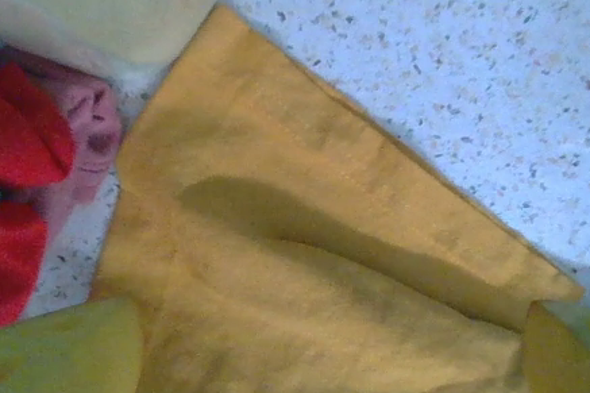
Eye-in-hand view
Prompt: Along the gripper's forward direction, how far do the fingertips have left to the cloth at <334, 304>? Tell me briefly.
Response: Looking down the gripper's axis, the fingertips are behind the cloth at <334, 304> by 7.2cm.

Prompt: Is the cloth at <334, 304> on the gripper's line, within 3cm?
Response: No

